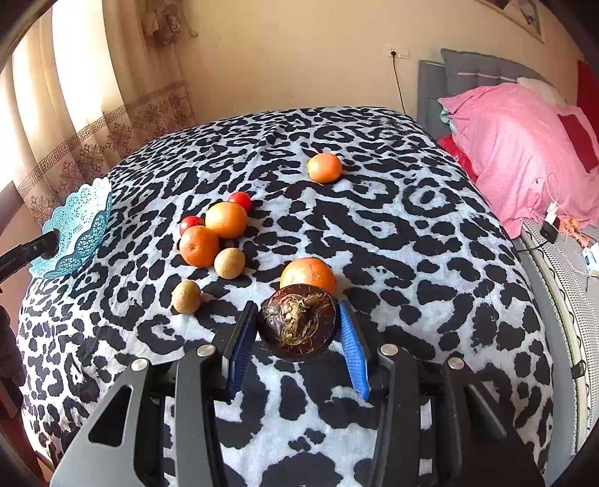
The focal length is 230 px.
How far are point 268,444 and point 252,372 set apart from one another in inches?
2.12

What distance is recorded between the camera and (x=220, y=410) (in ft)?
0.394

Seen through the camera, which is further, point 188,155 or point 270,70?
point 270,70

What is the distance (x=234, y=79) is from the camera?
1.256 metres

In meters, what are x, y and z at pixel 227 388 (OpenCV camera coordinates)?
(-0.022, 0.044, 0.061)

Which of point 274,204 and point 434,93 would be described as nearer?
point 274,204

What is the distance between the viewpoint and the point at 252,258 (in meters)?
0.210

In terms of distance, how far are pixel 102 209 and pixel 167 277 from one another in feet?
0.531

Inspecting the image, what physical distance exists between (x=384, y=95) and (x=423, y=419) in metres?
1.743

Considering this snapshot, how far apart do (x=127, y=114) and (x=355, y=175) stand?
119.7 cm

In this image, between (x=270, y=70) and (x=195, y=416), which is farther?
(x=270, y=70)

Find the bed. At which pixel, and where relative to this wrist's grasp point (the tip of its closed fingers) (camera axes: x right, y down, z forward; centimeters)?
(411, 232), offset (11.1, -5.1, 7.7)

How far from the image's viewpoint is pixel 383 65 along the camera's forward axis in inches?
44.54

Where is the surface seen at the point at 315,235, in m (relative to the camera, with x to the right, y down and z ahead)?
(0.017, -0.012, 0.218)

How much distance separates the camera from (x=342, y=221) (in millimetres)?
225

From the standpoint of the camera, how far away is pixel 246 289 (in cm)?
19.0

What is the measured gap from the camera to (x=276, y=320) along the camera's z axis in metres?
0.106

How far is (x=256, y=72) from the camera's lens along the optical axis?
1231 mm
